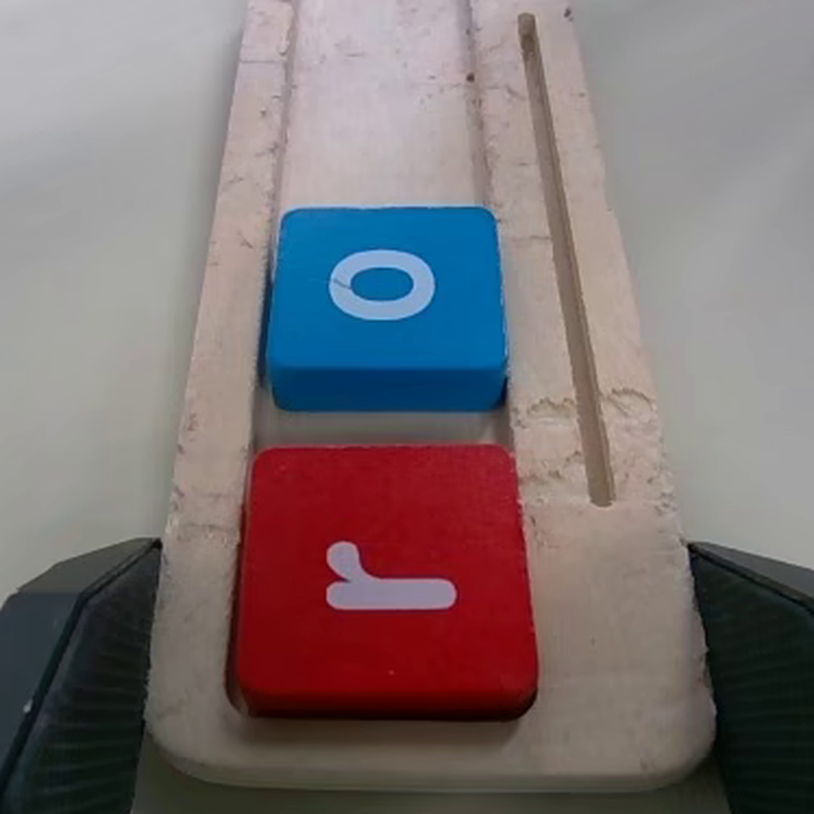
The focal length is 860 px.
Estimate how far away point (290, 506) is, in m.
0.099
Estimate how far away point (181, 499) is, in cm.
10.7
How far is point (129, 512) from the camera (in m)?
0.120
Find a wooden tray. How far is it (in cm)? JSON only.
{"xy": [377, 99], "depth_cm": 15.4}
